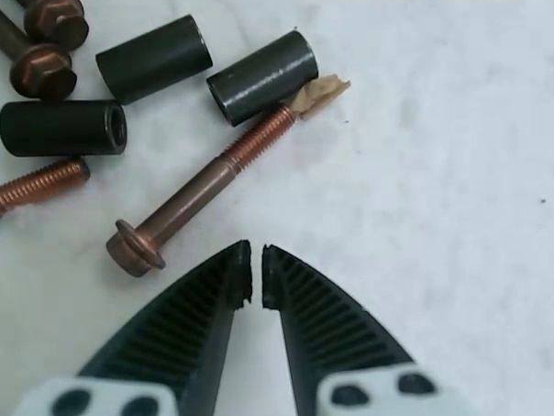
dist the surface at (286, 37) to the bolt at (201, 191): 6.0 cm
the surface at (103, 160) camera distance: 15.1 cm
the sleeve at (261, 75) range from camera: 13.7 cm
